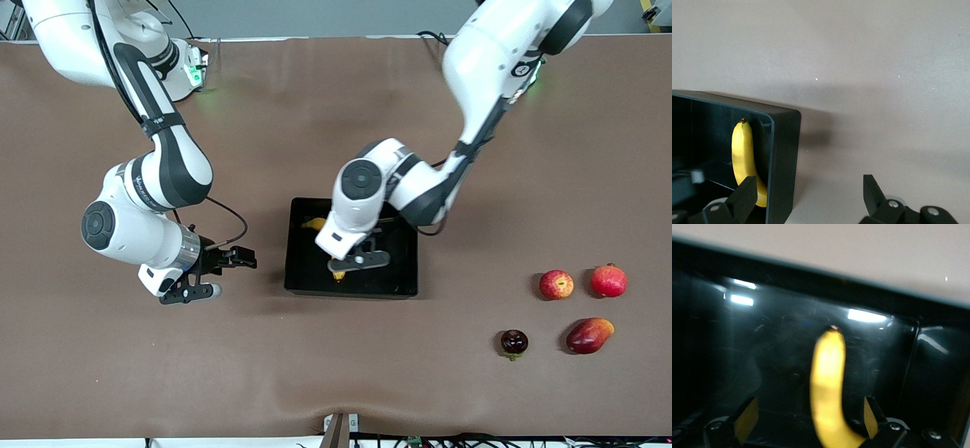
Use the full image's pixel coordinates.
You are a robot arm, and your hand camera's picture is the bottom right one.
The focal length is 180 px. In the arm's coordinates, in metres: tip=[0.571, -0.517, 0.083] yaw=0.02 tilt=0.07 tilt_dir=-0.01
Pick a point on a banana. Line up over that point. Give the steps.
Banana: at (827, 388)
Going straight down, the gripper lands at: (811, 385)
Gap right in the picture ≈ 0.019 m
Gap up in the picture ≈ 0.000 m
Picture right, in the arm's axes = (cos(yaw), sin(yaw)) = (cos(0.02), sin(0.02)) = (1.000, 0.020)
Picture up, in the arm's axes = (-sin(yaw), cos(yaw)) = (-0.020, 1.000)
Move = gap right × picture right + gap up × picture up = 0.019 × (1.000, 0.020) + 0.000 × (-0.020, 1.000) = (0.019, 0.000) m
Goal = tip + move = (0.571, -0.517) + (0.019, 0.000) = (0.590, -0.517) m
Length of the move = √(0.019² + 0.000²) = 0.019 m
Lined up to begin with (within 0.02 m)? 0.019 < 0.02, so yes
